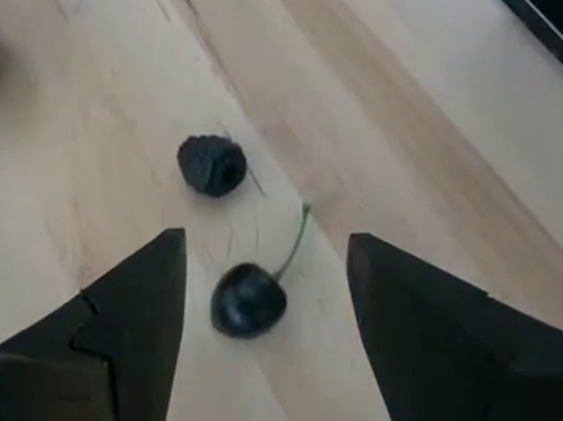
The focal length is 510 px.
What's the minimum gripper opening that fits around the blackberry at pixel (210, 166) (meters)?
approximately 0.025m

How far are the cherry at pixel (249, 300) and the blackberry at pixel (210, 166) from each other (meters)?
approximately 0.048m

